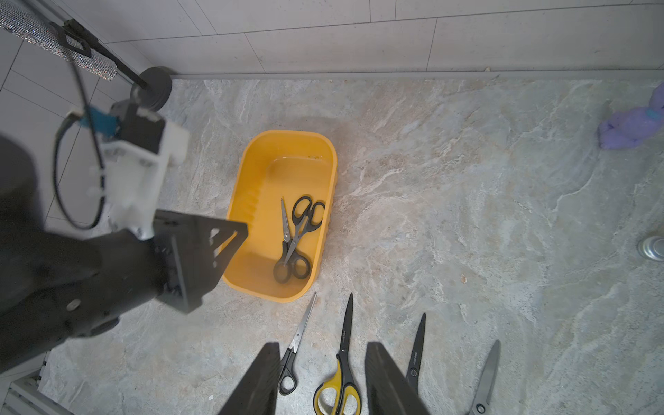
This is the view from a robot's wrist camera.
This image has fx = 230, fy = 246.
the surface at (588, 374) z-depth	28.1 cm
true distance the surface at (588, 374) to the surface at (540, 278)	10.9 cm
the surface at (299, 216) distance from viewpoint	42.1 cm
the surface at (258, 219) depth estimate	44.3 cm
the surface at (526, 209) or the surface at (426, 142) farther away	the surface at (426, 142)
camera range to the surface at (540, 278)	31.2 cm
